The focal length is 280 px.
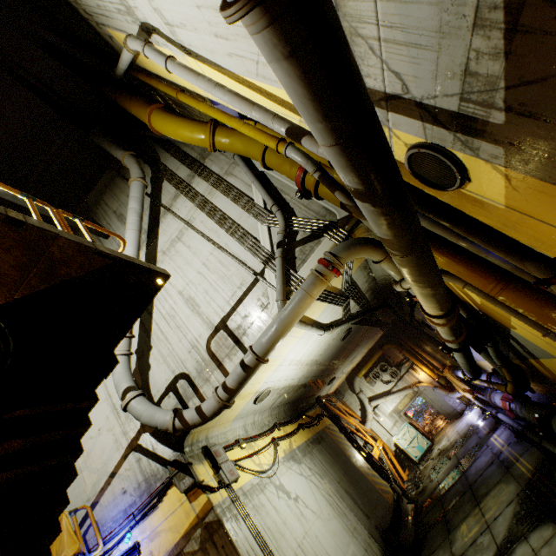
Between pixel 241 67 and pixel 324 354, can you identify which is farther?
pixel 324 354

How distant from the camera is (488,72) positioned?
2.21 meters

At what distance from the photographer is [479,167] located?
3.11 m

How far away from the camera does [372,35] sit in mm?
2629

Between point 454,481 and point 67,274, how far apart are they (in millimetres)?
16106

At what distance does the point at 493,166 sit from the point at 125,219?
12524 mm

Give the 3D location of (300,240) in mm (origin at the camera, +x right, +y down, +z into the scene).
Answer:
(631, -1076, 7914)

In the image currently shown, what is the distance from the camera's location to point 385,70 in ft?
9.43

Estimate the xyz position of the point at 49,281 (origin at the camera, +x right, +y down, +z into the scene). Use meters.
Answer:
(-3.28, 0.06, 3.99)

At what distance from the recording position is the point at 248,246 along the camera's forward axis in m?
8.47

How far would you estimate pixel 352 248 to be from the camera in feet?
22.0

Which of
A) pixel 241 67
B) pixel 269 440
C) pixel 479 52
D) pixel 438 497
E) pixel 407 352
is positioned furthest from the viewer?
pixel 407 352

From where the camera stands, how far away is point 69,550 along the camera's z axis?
5.78 meters

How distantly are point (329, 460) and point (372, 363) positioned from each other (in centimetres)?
1084

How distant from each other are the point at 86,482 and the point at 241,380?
502 centimetres

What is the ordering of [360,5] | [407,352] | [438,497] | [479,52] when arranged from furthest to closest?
[407,352] > [438,497] > [360,5] > [479,52]

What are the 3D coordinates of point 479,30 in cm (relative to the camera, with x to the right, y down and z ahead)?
(146, -179, 201)

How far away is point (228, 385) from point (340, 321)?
623 cm

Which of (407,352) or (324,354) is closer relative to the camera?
(324,354)

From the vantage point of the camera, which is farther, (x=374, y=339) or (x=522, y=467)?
(x=374, y=339)

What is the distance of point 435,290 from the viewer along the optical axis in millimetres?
4480

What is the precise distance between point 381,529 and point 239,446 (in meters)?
7.12

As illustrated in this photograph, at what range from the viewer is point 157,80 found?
350 inches
